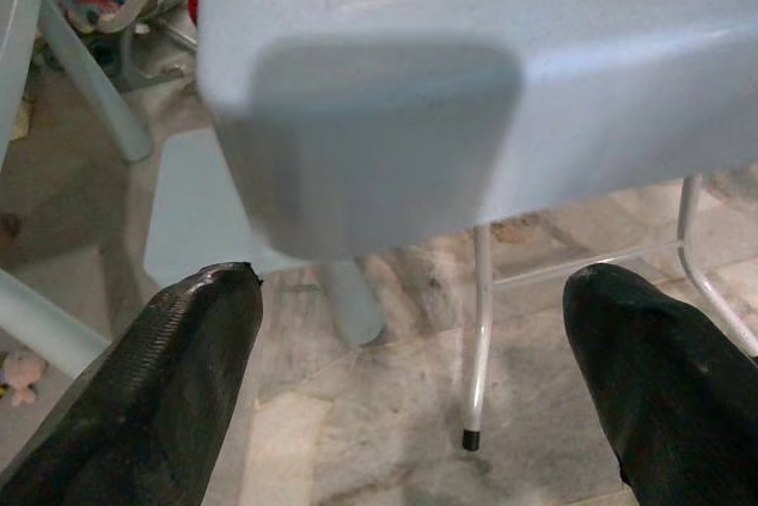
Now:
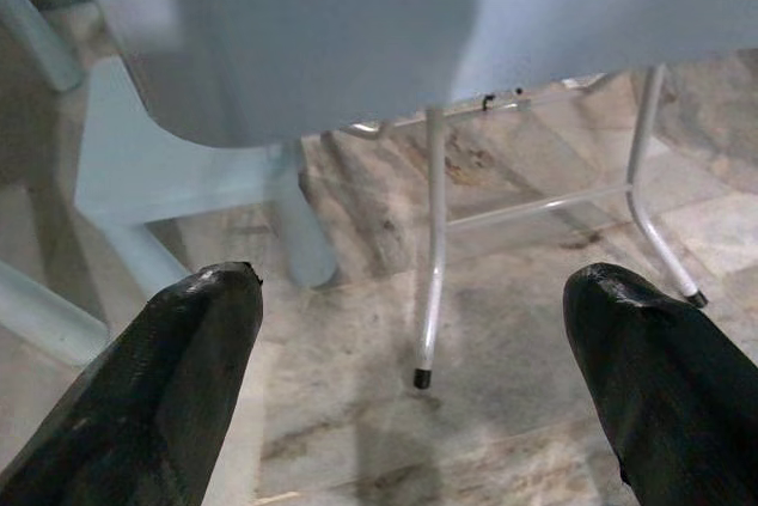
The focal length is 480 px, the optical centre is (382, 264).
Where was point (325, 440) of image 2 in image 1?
[373, 502]
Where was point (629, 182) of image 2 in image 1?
[680, 237]
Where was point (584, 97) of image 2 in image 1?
hidden
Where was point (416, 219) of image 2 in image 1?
[462, 277]
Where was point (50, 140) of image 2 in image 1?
[121, 205]
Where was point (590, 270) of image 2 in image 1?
on the gripper
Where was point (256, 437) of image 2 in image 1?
[303, 496]
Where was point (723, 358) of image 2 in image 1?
on the gripper
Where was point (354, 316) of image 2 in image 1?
[401, 374]
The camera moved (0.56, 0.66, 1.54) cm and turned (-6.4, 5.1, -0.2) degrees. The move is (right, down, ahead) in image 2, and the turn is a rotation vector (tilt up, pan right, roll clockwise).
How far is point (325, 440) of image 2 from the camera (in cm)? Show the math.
Same point in image 1: (373, 502)
Lens distortion: small
Corrected for the turn = (373, 502) rotated by (6.4, -5.1, 0.2) degrees = (331, 439)
Shift in x = 331 - 325 = 6 px, too small to triangulate
Estimated depth ≈ 71.4 cm
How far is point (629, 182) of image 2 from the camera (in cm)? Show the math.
Same point in image 1: (680, 237)
Lens distortion: small
Corrected for the turn = (680, 237) rotated by (6.4, -5.1, 0.2) degrees = (627, 186)
Shift in y = 186 - 182 = 4 px, too small to triangulate
Estimated depth ≈ 77.5 cm
